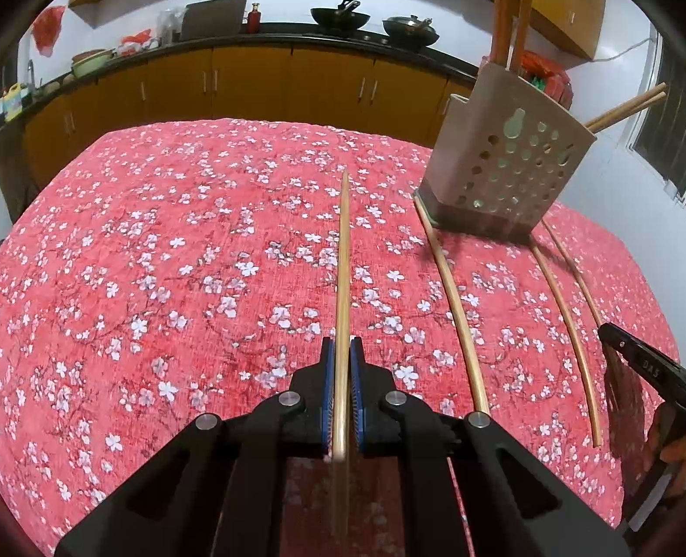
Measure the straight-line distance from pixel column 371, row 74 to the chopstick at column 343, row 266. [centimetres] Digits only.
125.3
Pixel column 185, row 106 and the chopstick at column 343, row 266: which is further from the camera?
pixel column 185, row 106
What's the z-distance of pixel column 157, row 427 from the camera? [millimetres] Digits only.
85
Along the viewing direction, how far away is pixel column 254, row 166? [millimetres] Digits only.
225
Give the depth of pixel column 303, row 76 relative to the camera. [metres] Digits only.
0.966
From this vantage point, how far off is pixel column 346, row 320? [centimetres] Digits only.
13.5
